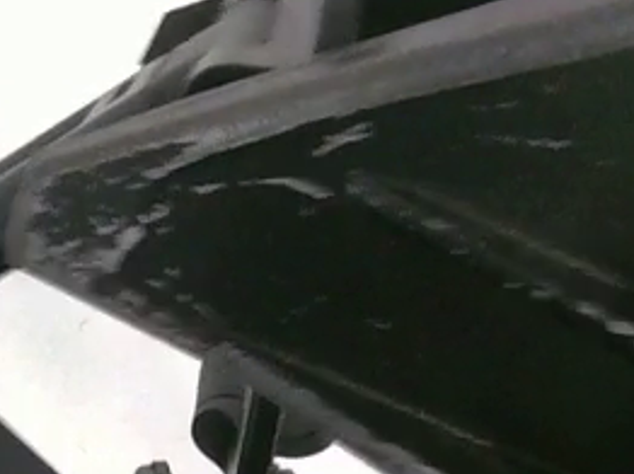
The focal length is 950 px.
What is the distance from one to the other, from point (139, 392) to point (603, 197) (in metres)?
0.29

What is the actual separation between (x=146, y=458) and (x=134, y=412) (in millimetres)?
19

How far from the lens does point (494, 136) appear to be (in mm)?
94

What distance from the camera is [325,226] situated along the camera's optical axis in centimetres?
9.8

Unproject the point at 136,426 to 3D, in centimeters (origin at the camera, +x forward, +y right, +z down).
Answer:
(35.9, -7.0, 7.4)

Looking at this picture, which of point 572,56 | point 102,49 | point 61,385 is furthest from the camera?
point 102,49

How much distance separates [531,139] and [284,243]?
0.085ft

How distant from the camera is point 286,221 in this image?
98 mm

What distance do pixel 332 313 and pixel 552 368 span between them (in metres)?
0.02

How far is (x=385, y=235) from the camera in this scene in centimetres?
9.7

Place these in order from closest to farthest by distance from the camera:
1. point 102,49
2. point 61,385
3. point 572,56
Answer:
point 572,56
point 61,385
point 102,49

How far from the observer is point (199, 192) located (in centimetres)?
9.8

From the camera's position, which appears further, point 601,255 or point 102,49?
point 102,49

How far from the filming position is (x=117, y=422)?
1.163ft

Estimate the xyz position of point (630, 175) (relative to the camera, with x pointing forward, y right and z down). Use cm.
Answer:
(9.4, 3.0, -0.6)

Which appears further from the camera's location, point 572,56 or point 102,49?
point 102,49

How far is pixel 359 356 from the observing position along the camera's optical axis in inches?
4.00

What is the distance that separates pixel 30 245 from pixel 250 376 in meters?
0.03

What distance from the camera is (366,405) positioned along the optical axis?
10.2 centimetres

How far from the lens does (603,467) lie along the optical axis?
10.3 cm

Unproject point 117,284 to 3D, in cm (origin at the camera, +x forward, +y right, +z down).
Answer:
(10.1, -2.2, 0.5)

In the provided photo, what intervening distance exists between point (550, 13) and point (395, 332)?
0.112 ft

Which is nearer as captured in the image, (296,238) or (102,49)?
(296,238)
